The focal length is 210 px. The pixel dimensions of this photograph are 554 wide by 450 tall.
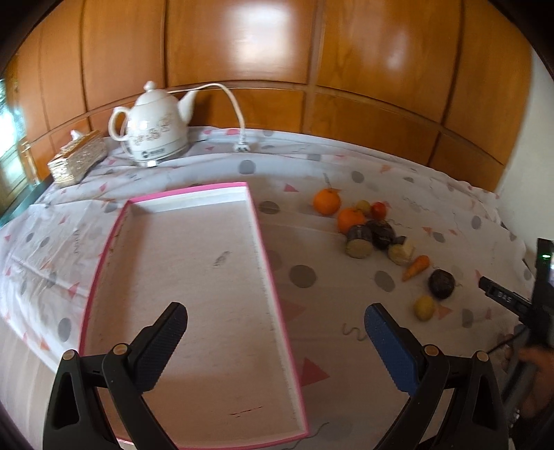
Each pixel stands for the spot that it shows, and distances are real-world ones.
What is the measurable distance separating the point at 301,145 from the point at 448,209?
14.71 inches

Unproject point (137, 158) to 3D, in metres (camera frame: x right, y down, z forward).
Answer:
(-0.319, -0.192, 0.389)

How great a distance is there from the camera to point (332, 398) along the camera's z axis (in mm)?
137

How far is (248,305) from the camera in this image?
193mm

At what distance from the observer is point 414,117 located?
399mm

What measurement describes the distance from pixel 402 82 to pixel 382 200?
0.330 meters

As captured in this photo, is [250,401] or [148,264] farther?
[148,264]

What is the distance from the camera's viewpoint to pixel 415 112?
0.387m

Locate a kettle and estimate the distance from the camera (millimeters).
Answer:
[152, 133], 350 millimeters

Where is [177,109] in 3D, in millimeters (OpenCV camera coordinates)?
(-215, -290, 366)

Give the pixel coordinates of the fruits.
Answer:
[381, 239]

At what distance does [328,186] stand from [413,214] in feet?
0.581

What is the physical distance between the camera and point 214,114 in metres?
0.468

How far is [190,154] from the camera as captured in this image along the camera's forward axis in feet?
1.425

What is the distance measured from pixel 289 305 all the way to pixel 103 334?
0.649 ft

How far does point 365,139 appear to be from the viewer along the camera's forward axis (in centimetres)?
47.6

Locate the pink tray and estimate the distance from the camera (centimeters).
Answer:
(264,263), 20.0 centimeters

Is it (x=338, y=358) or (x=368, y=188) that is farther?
(x=368, y=188)

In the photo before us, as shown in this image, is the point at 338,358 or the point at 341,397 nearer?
the point at 341,397

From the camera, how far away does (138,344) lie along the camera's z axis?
2.53 inches
